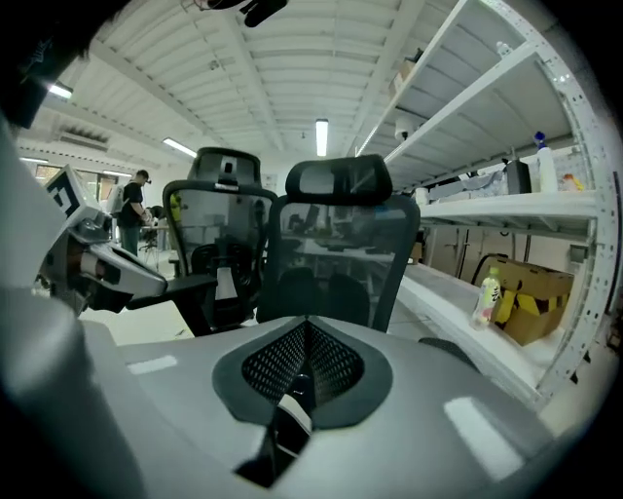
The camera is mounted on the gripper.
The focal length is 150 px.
checking depth order, point 339,254 or point 304,114 nearer the camera?
Point 339,254.

Depth reading at point 426,319? No need to be exact.
Approximately 97 centimetres.

Please report the distance between the lens and point 286,222. No need to be exact.
Approximately 53 centimetres.

which is nearer, point 346,216 or point 221,223
Point 346,216.

In this picture, how far from the camera is point 352,231? No need to be exact.
Approximately 44 centimetres.

Point 426,319 and point 286,222: distance? No need to be exact.
Approximately 136 centimetres.

